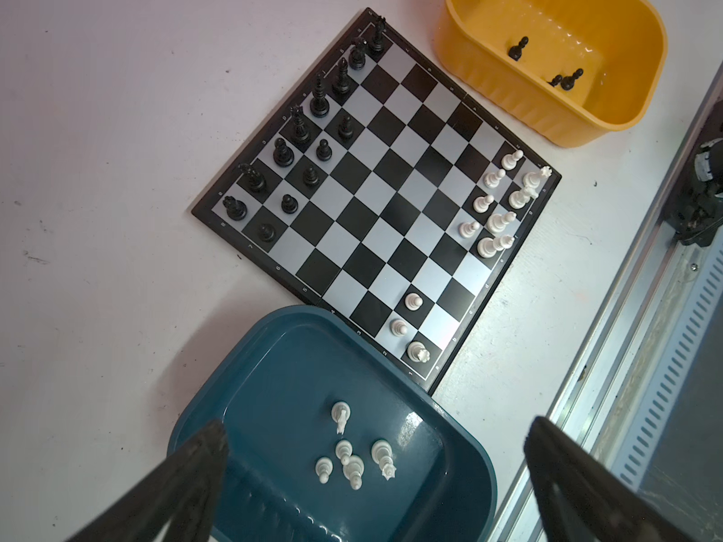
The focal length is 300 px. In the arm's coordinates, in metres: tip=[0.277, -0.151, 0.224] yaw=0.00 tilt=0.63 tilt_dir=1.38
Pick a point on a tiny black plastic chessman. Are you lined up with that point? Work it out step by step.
Tiny black plastic chessman: pixel (234, 206)
Where the gripper would land, going straight down: (341, 355)
Offset right in the picture ≈ -0.097 m
Offset up in the picture ≈ 0.128 m
Picture right, in the arm's axes = (cos(yaw), sin(yaw)) = (cos(0.00), sin(0.00)) = (1.000, 0.000)
Picture up, in the arm's axes = (-sin(yaw), cos(yaw)) = (0.000, 1.000)
Move = offset right * picture right + offset up * picture up = -0.097 * (1.000, 0.000) + 0.128 * (0.000, 1.000) = (-0.097, 0.128) m
New position = tip + move = (0.277, -0.151) + (-0.097, 0.128) = (0.180, -0.023) m
Length of the move = sqrt((-0.097)^2 + 0.128^2) = 0.161 m
Lined up (within 0.02 m)? 0.161 >= 0.02, so no
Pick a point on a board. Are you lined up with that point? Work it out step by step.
Board: pixel (370, 243)
Where the gripper would land, going straight down: (341, 355)
Offset right in the picture ≈ 0.028 m
Offset up in the picture ≈ 0.104 m
Picture right, in the arm's axes = (cos(yaw), sin(yaw)) = (cos(0.00), sin(0.00)) = (1.000, 0.000)
Picture up, in the arm's axes = (-sin(yaw), cos(yaw)) = (0.000, 1.000)
Move = offset right * picture right + offset up * picture up = 0.028 * (1.000, 0.000) + 0.104 * (0.000, 1.000) = (0.028, 0.104) m
New position = tip + move = (0.277, -0.151) + (0.028, 0.104) = (0.305, -0.047) m
Length of the move = sqrt(0.028^2 + 0.104^2) = 0.108 m
Lined up (within 0.02 m)? 0.108 >= 0.02, so no
